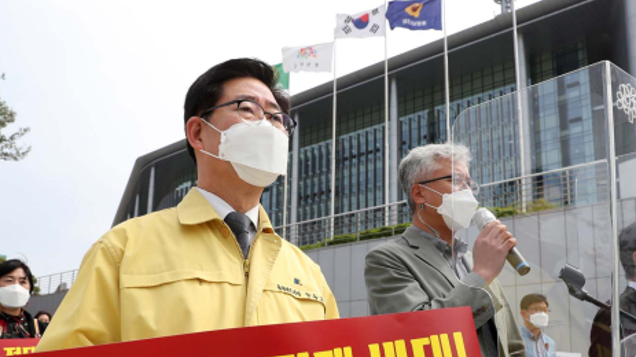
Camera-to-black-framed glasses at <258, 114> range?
1.24 m

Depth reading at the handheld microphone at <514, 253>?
1.26 m

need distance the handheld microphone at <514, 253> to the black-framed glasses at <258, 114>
0.54 m

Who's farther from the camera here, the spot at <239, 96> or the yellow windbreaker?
the spot at <239, 96>

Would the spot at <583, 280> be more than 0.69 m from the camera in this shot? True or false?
true

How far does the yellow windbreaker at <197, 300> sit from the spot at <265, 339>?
0.13 m

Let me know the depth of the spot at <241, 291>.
1.08 m

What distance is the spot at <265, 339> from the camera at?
0.98 m

